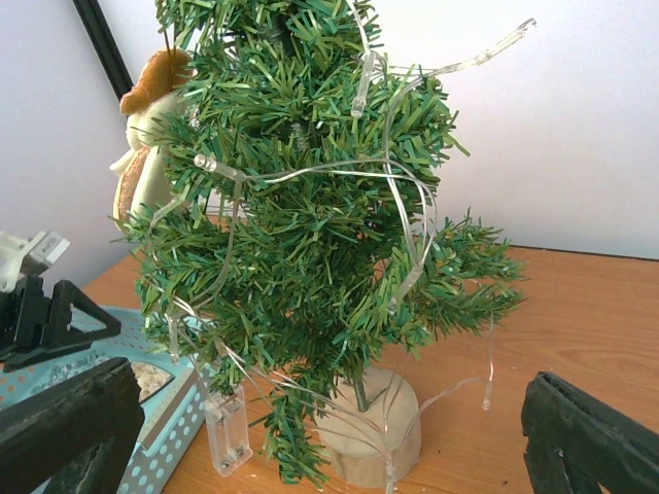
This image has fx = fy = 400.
Operator: Distance, the spot at (x=623, y=205) to the spot at (x=175, y=263) in centimetres?
Robot: 57
Operator: Checking: how far is the spot at (x=631, y=292) from my camera right now in centimetres?
Robot: 48
Operator: How much distance separates the camera from the spot at (x=175, y=263) in centimetres?
Robot: 22
Operator: I want to know how far the spot at (x=227, y=126) is from the camera. In centimetres, please.
Robot: 22
Operator: Nearer to camera: the spot at (x=187, y=304), or the spot at (x=377, y=451)?
Robot: spot at (x=187, y=304)
Operator: What depth does the camera see the spot at (x=325, y=122) at in centimetres?
Robot: 19
Operator: how far away is the spot at (x=187, y=304) from the spot at (x=377, y=451)
In centimetres, please.
Robot: 21
Operator: In this image, is the spot at (x=623, y=205) over 80 cm away from the camera?
Robot: No.
